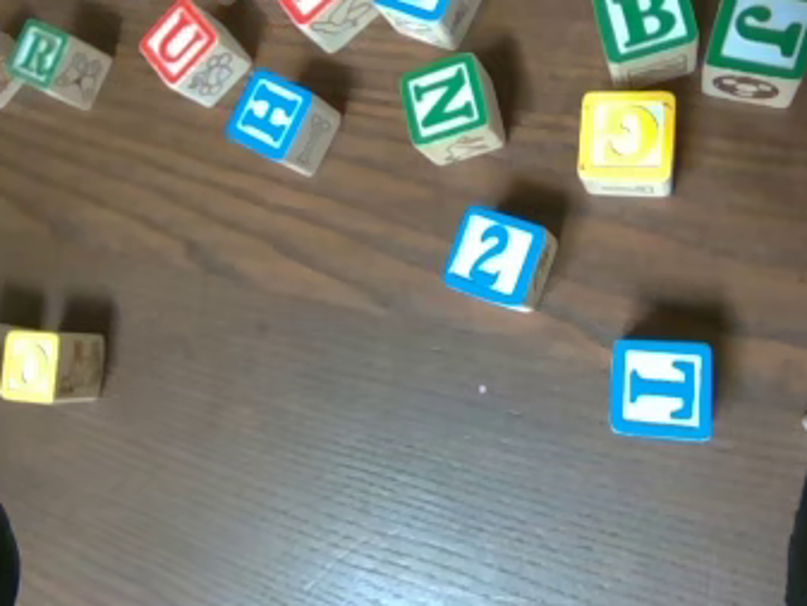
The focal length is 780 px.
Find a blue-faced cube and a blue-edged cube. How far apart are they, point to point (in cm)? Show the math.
Blue-faced cube: pixel (662, 370), depth ~ 24.6 cm
Blue-edged cube: pixel (283, 123), depth ~ 30.6 cm
Gap in the image plane ~ 15.5 cm
Depth gap = 30.6 - 24.6 = 6.0 cm
Straight-line distance = sqrt(gap in the image plane**2 + depth gap**2) = sqrt(15.5**2 + 6.0**2) = 16.6 cm
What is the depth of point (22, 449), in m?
0.37
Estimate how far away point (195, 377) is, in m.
0.34
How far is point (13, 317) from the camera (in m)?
0.38
